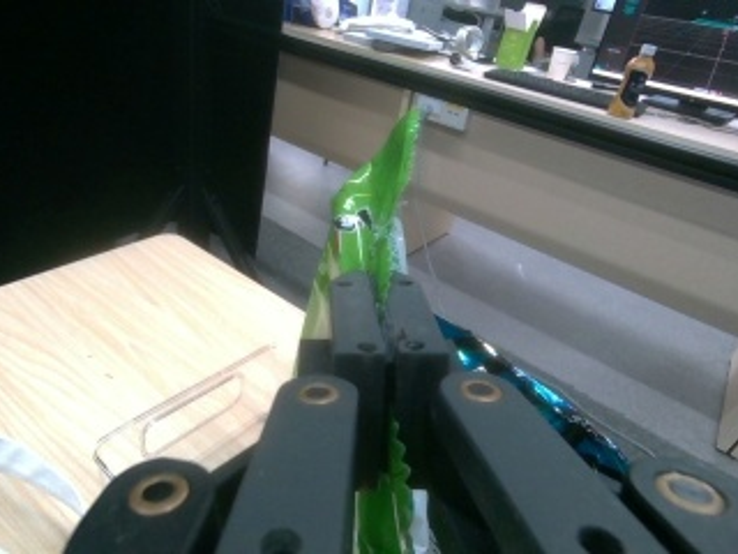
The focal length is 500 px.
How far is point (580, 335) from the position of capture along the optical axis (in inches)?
69.30

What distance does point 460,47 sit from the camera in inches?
67.34

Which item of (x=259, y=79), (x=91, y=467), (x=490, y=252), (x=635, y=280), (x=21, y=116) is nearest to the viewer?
(x=91, y=467)

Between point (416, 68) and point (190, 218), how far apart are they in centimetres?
86.2

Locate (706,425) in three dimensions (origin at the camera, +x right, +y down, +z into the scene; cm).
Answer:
(95.4, 42.3, 150.3)

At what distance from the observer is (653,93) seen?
152.9cm

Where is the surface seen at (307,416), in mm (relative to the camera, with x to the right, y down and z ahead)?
(-8, 18, 64)

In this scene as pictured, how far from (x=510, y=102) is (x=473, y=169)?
23.48 inches

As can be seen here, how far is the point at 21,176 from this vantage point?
1.087 m

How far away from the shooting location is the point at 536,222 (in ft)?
4.872

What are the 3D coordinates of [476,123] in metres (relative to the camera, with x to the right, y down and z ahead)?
(0.302, -0.438, 1.463)

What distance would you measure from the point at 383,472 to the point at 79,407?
393mm

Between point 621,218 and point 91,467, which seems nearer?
point 91,467

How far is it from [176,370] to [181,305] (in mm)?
98

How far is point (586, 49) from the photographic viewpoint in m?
1.666

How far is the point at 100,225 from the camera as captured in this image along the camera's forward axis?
4.316ft

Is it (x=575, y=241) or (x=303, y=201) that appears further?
(x=303, y=201)

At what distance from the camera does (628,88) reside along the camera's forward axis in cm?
124.6

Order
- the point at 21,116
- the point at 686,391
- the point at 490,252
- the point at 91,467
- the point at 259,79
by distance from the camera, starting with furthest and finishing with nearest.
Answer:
1. the point at 490,252
2. the point at 686,391
3. the point at 259,79
4. the point at 21,116
5. the point at 91,467

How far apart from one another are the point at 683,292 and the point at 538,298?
0.597 meters

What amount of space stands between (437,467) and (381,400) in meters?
0.013

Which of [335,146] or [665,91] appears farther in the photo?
[335,146]

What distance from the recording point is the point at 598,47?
1571mm
